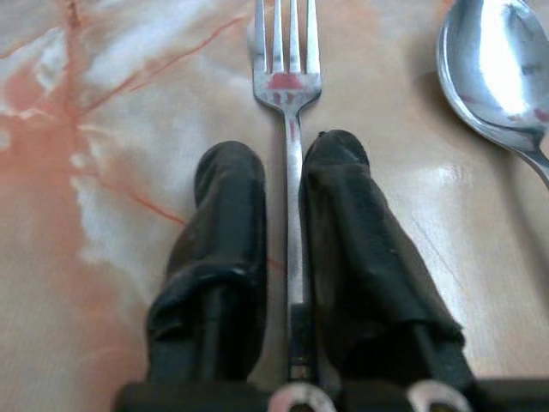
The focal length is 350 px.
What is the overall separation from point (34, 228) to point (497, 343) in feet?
0.399

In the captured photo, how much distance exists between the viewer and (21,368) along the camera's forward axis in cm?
7.7

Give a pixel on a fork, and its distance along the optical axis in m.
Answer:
[289,95], 0.115 m

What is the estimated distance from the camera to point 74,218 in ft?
0.314

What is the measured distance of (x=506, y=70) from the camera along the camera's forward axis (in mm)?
108

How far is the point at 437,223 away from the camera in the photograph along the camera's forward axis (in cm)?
9.8

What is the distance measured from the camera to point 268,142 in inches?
4.25

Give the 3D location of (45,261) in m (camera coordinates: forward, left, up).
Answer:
(0.090, 0.059, -0.015)

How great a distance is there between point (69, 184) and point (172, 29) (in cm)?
7.0

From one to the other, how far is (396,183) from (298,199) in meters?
0.030

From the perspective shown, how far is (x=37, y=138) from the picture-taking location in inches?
4.24

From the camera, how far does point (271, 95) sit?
11.5cm

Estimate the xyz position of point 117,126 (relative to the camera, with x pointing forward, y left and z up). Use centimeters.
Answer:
(11.1, 5.0, 2.4)

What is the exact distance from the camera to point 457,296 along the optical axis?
0.289 feet

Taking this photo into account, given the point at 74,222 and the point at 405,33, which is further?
the point at 405,33

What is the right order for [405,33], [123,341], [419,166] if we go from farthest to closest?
1. [405,33]
2. [419,166]
3. [123,341]

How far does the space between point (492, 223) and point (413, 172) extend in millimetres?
26

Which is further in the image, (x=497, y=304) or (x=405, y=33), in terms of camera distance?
(x=405, y=33)
